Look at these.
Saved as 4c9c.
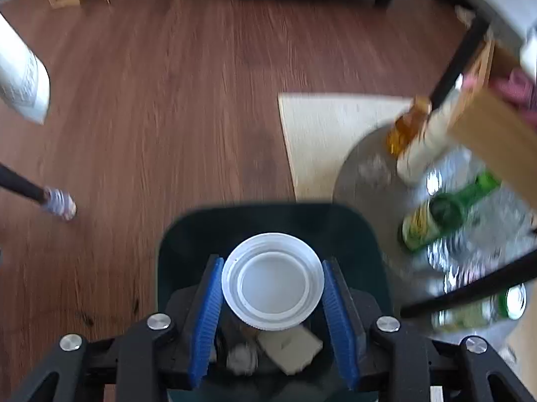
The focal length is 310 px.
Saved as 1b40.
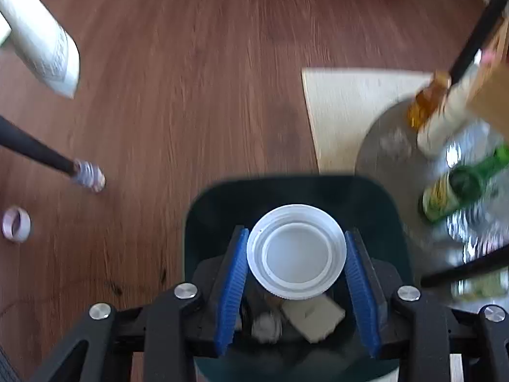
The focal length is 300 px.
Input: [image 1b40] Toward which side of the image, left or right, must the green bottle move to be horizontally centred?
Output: left
